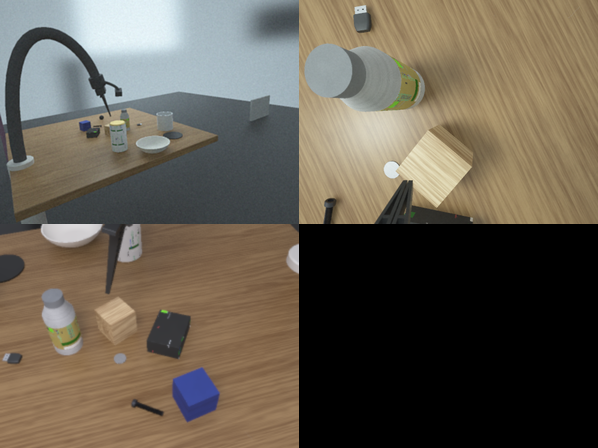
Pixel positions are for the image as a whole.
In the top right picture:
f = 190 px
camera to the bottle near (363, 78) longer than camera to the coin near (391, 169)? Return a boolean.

false

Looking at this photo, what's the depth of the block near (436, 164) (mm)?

161 millimeters

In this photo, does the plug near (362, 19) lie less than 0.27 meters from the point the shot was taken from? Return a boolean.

true

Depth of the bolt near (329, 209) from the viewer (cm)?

22.5 centimeters

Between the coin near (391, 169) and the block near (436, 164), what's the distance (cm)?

8.2 centimeters

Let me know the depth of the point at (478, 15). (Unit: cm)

19.8 centimeters

